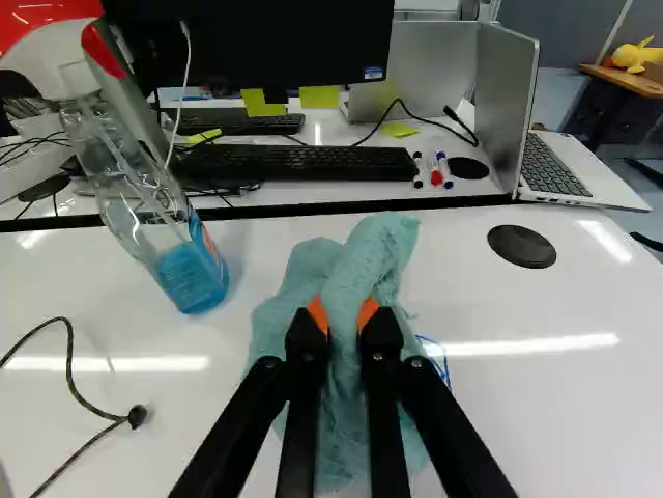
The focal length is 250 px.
Which is closer to where the photo was taken from, the green towel seen at [382, 250] or the surface at [165, 37]?
The nearer one is the green towel seen at [382, 250].

Let me know the depth of the table seen at [559, 416]. (in millimeters)
Around 213 mm.

Am I right that the surface at [329, 48] is closer to the camera than the surface at [179, 412], or not? Write 1 for yes and 0 for no.
0

For this image, determine the depth of the surface at [394, 158]. (in millimeters)
477 mm from the camera.

Need to know the nearer one: the surface at [291, 35] or the surface at [480, 181].
It's the surface at [291, 35].

Say how far the table seen at [559, 416] is from the green towel seen at [382, 250]. (in millimeters)
~225 mm

How far away does the surface at [551, 125] sit from the point where this was shot in millimeters?
I'd estimate 2017 mm.

how far the surface at [291, 35] from the surface at [165, 37]
(in millimeters)
approx 161 mm

